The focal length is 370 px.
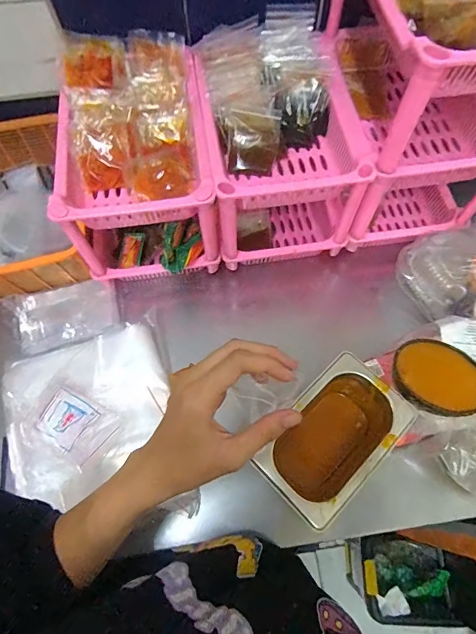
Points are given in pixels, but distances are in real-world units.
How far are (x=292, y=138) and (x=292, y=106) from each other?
42mm

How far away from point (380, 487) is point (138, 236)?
810 millimetres

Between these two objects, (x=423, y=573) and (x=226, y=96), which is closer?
(x=226, y=96)

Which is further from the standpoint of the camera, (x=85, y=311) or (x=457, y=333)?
(x=85, y=311)

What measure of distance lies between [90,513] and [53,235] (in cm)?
47.3

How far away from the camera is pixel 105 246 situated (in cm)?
63.4

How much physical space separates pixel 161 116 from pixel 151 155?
0.058 meters

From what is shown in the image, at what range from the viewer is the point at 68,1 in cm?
51.2

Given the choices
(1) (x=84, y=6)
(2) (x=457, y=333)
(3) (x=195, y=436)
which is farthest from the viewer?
(1) (x=84, y=6)

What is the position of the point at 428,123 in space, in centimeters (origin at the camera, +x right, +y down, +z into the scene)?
(29.6, -30.0, 57.9)

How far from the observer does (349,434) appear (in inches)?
18.49

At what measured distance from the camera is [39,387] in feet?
1.722

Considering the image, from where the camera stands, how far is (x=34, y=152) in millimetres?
677

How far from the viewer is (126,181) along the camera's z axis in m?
0.511

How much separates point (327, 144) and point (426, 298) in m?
0.273

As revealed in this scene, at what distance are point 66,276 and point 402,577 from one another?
105.5 centimetres

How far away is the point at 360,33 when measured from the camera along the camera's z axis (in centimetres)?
59.3

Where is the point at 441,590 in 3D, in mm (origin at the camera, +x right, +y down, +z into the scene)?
(504, 679, 923)

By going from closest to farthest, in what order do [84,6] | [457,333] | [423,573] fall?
[457,333], [84,6], [423,573]

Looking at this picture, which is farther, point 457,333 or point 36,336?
point 36,336

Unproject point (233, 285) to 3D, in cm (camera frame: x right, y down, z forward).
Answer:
(-0.9, -5.6, 65.8)

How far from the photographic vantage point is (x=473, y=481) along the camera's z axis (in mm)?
439

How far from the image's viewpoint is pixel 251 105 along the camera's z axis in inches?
21.00
